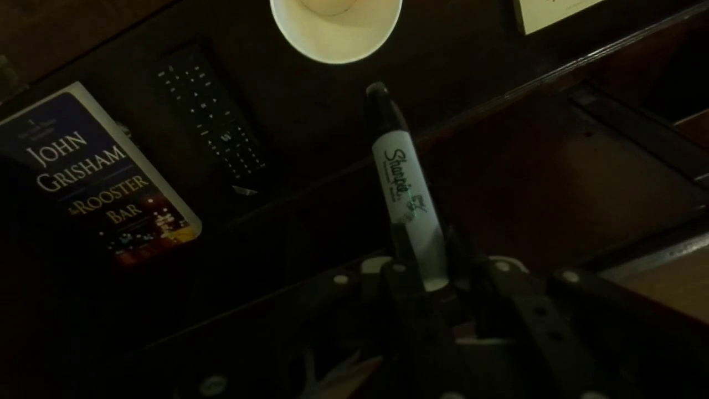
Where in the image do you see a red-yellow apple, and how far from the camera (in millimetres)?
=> I can't answer that: there isn't a red-yellow apple in the photo.
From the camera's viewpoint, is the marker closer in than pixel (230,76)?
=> Yes
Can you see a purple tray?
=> No
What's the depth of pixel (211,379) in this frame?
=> 83 mm
